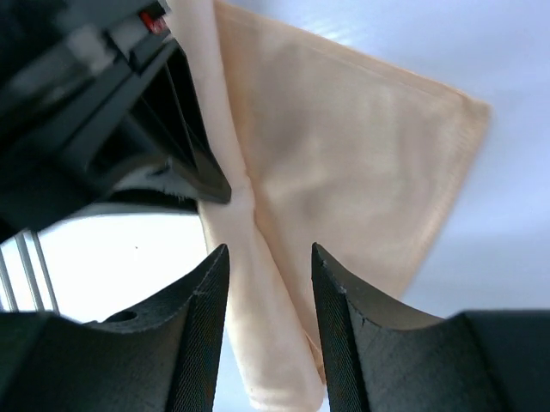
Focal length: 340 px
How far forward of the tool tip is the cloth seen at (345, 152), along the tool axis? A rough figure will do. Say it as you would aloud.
Sixty-five millimetres
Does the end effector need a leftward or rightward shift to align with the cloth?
Right
